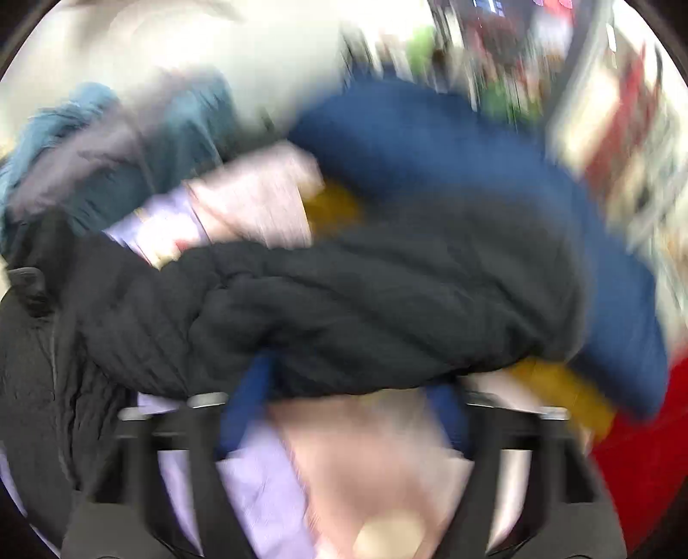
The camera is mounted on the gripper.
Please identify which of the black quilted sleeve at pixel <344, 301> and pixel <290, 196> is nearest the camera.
the black quilted sleeve at pixel <344, 301>

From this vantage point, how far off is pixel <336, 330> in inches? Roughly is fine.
3 inches

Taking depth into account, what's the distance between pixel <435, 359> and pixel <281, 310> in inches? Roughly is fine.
2 inches

